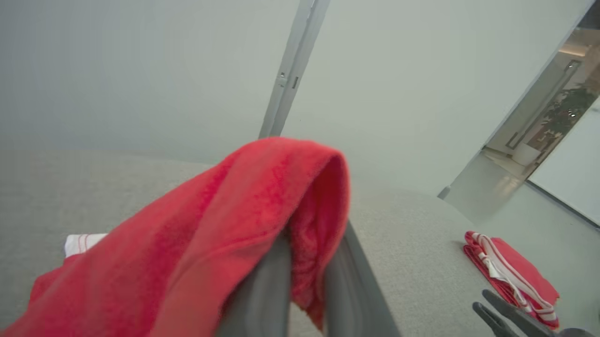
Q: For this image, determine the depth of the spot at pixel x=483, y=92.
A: About 0.866 m.
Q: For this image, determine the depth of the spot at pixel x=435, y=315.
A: About 0.282 m.
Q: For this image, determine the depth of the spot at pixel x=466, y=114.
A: About 0.910 m.
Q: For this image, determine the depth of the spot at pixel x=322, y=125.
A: About 0.754 m.
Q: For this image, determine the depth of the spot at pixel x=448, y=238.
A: About 0.459 m.
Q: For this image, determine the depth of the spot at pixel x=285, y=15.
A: About 0.536 m.
